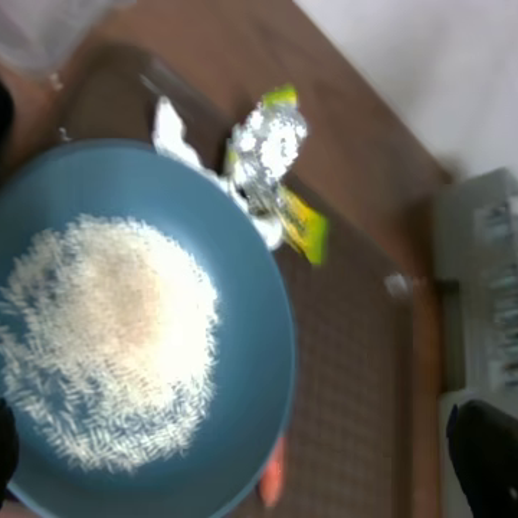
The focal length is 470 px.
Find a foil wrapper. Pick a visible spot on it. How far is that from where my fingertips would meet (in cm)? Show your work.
Where the fingertips would meet: at (228, 425), depth ~ 9.5 cm
Foil wrapper: at (265, 141), depth ~ 36.7 cm
Ahead = object depth - fingertip depth = 36.7 - 9.5 = 27.2 cm
Right of the fingertips ~ 2.6 cm
Down from the fingertips ~ -12.7 cm
Straight-line distance = sqrt(ahead**2 + right**2 + down**2) = sqrt(27.2**2 + 2.6**2 + (-12.7)**2) = 30.1 cm
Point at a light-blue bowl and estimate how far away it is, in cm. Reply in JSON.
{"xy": [108, 179], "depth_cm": 27.2}
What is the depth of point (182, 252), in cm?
31.7
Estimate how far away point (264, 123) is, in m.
0.37
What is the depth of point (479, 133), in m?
0.69
